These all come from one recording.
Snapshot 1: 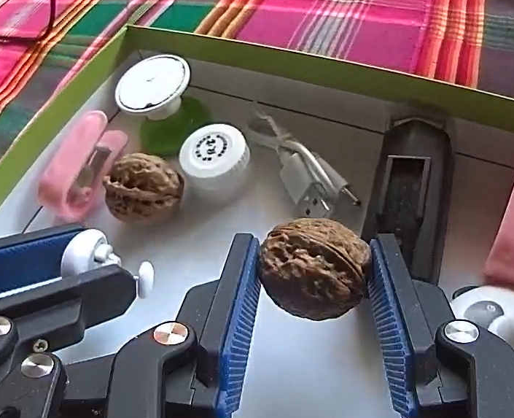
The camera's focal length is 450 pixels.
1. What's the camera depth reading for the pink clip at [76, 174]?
175 millimeters
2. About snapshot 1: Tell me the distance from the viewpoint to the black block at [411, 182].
138 millimeters
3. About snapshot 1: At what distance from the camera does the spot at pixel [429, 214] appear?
131 millimeters
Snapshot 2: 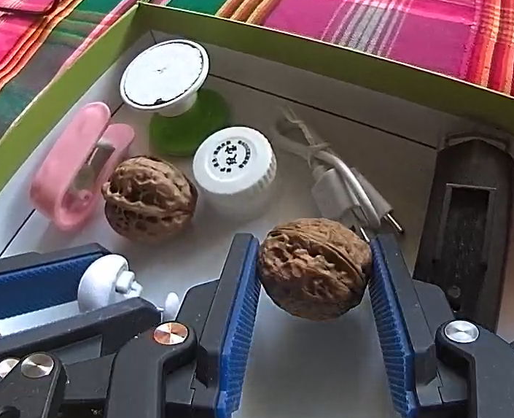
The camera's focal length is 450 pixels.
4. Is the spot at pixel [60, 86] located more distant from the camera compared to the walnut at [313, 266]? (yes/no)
yes
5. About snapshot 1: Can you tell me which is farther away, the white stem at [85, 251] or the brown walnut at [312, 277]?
the white stem
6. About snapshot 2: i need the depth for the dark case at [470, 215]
113 millimeters
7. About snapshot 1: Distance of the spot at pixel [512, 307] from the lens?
112 millimeters
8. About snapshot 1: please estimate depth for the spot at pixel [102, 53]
199 millimeters
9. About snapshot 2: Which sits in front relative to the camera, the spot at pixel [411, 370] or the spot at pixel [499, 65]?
the spot at pixel [411, 370]
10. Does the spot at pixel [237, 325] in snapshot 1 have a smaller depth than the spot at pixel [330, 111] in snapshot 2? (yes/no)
yes
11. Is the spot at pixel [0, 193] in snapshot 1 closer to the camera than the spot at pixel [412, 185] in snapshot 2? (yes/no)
no
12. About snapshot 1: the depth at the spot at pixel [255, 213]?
172 millimeters
